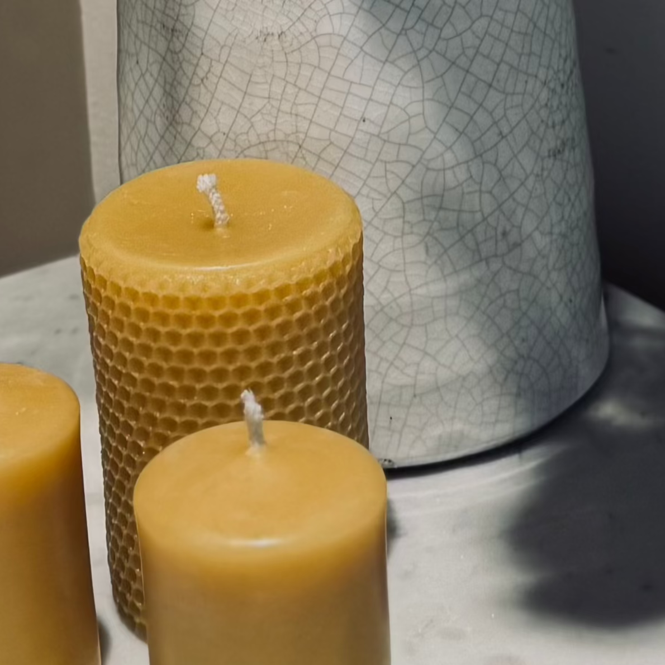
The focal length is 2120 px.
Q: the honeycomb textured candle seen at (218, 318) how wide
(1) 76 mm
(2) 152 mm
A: 1
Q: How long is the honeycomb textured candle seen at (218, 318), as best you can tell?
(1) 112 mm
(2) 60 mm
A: 1
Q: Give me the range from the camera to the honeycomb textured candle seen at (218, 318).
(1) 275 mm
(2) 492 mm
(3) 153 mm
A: 2
